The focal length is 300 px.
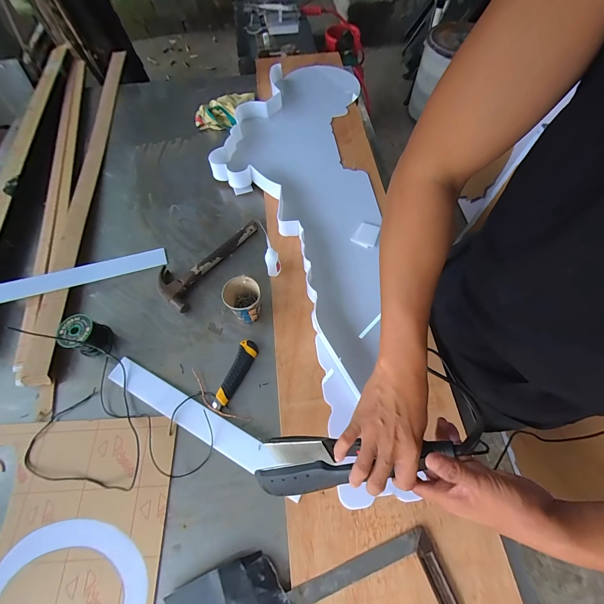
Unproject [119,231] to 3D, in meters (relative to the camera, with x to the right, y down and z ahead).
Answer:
(-0.495, -0.190, 0.805)

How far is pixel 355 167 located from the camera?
34.17 inches

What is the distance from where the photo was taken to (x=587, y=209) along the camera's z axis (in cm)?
21.7

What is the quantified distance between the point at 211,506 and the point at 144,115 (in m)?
1.313

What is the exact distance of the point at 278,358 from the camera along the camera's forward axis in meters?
0.618

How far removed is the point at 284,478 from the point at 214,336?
34.9 cm

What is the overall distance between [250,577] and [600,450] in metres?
0.985

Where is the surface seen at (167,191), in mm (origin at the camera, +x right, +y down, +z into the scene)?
(-399, -329, 885)

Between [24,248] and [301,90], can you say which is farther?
[301,90]

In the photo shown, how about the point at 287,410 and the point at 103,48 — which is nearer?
the point at 287,410

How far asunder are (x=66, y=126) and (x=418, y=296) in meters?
1.222

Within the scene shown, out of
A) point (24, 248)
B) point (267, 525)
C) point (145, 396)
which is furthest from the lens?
point (24, 248)

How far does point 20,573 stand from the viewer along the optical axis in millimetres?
480

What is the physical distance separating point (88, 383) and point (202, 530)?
372 mm

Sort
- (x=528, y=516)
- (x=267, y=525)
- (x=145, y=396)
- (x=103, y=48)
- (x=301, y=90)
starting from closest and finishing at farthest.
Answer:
(x=528, y=516)
(x=267, y=525)
(x=145, y=396)
(x=301, y=90)
(x=103, y=48)

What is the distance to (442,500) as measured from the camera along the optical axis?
0.341 meters

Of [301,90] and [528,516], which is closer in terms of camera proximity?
[528,516]

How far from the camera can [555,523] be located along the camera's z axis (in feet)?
0.923

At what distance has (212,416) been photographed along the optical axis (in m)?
0.573

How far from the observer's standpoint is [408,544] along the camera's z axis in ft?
1.551

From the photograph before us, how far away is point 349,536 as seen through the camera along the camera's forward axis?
0.483m

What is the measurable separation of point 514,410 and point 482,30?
0.509 metres

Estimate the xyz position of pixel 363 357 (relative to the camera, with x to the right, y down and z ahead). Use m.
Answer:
(0.147, 0.132, 0.714)
